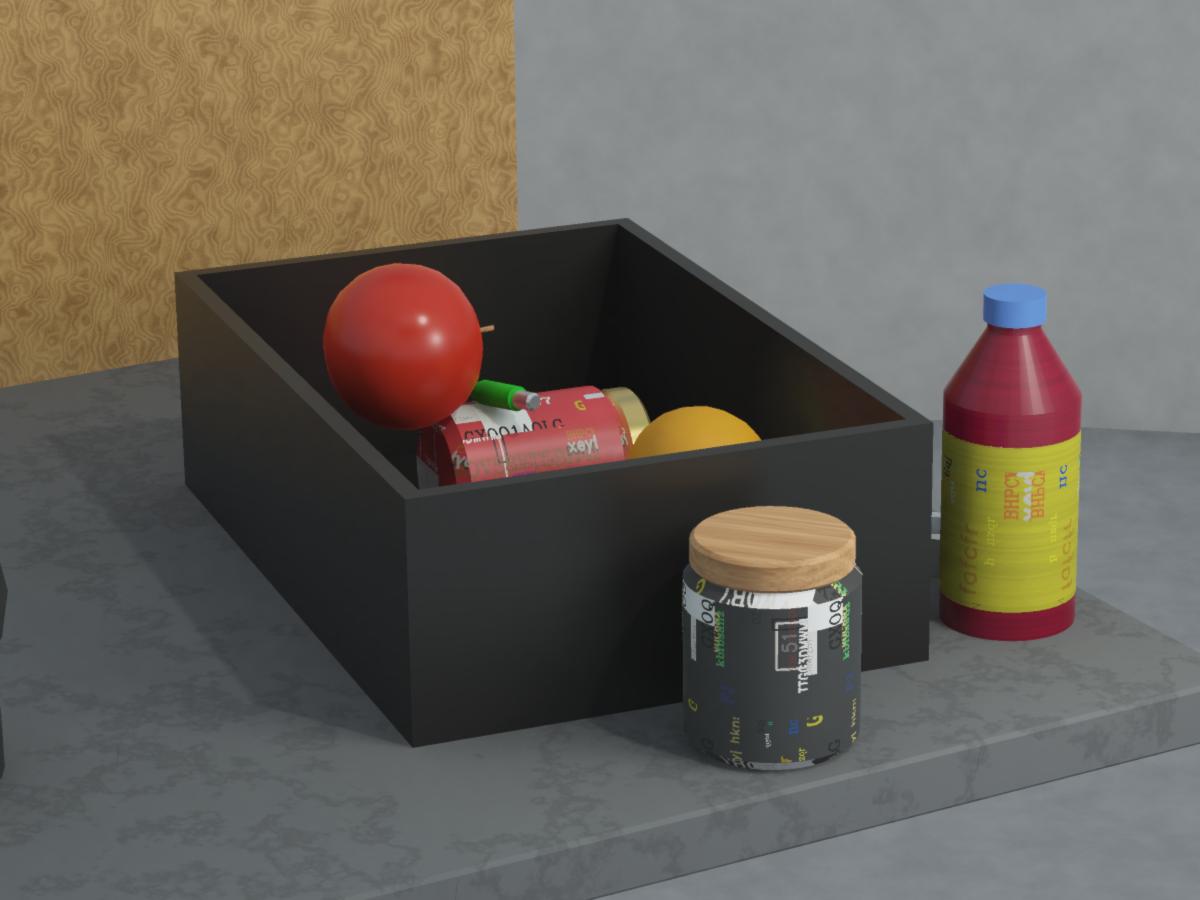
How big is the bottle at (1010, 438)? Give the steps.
Actual size ≈ 17.2 cm
Opposite edges: (1005, 640), (1015, 284)
Size in the image = √((1015 - 1005)² + (640 - 284)²) = 356 px
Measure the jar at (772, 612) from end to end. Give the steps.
Actual size ≈ 12.0 cm
Opposite edges: (772, 506), (772, 769)
Size in the image = 769 - 506 = 263 px
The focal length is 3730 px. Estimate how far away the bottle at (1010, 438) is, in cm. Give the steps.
Distance from the camera = focal length · actual size / size in the image = 3730 · 17.2 / 356 = 180.2 cm
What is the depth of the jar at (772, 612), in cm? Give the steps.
Distance from the camera = focal length · actual size / size in the image = 3730 · 12.0 / 263 = 170.2 cm
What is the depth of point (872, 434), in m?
1.730
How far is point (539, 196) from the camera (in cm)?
439.7
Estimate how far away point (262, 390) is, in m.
1.850
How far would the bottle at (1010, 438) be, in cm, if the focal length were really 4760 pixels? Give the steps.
Distance from the camera = focal length · actual size / size in the image = 4760 · 17.2 / 356 = 230.0 cm
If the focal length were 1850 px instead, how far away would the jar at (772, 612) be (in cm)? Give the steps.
Distance from the camera = focal length · actual size / size in the image = 1850 · 12.0 / 263 = 84.4 cm
